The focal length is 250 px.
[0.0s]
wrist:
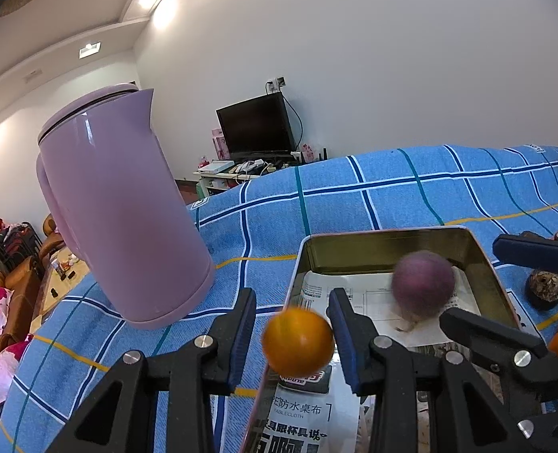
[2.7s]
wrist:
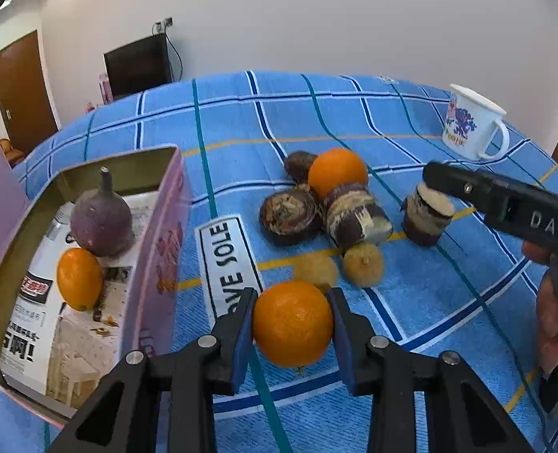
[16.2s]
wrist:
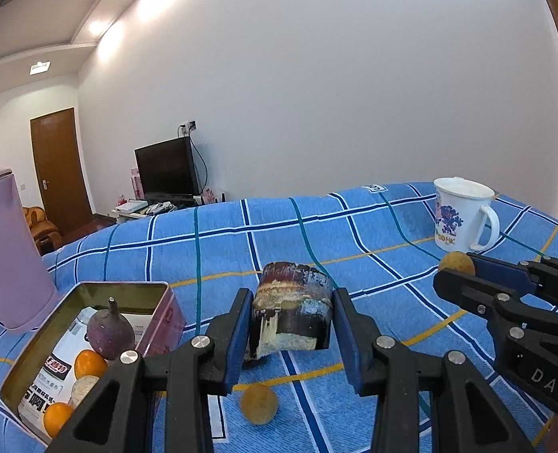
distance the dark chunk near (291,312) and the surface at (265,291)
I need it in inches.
0.7 inches.
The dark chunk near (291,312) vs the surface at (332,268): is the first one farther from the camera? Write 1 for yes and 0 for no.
0
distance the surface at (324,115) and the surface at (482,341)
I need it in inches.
50.7 inches.
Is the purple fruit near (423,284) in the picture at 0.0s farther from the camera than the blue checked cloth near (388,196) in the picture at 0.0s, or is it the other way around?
The blue checked cloth.
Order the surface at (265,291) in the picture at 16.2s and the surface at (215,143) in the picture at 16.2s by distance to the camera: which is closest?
The surface at (265,291) in the picture at 16.2s.
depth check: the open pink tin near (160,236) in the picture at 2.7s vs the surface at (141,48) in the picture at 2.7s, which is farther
The surface at (141,48) in the picture at 2.7s.
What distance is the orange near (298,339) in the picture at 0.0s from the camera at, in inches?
3.7 inches.
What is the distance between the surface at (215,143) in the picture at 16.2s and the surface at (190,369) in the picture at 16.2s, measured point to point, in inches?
69.1 inches.
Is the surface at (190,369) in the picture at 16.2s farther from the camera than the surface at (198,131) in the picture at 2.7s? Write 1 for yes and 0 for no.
0
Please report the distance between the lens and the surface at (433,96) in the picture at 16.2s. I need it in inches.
35.5 inches.
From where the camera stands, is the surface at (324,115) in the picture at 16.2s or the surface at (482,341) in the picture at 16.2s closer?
The surface at (482,341) in the picture at 16.2s.
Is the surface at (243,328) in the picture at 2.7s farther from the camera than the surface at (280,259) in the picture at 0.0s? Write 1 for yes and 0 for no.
0
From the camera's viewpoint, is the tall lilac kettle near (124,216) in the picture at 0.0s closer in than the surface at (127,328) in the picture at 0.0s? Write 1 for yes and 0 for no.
1
